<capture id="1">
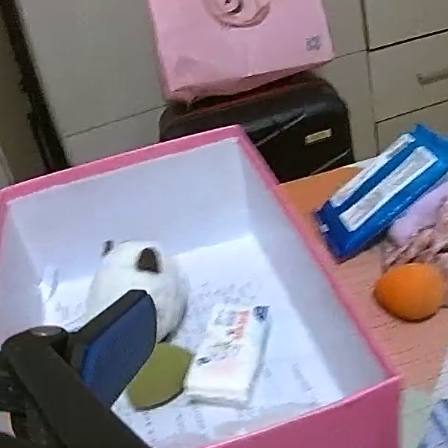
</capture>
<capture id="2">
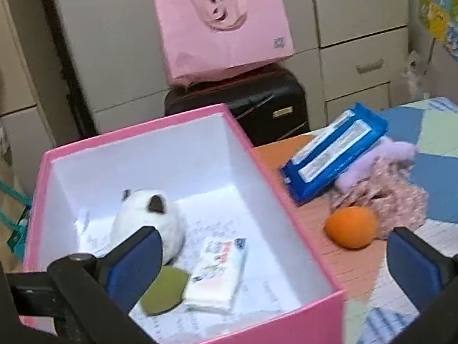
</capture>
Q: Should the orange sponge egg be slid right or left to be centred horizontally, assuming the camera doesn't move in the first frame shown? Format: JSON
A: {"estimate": "left"}
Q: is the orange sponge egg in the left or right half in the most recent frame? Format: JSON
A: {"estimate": "right"}
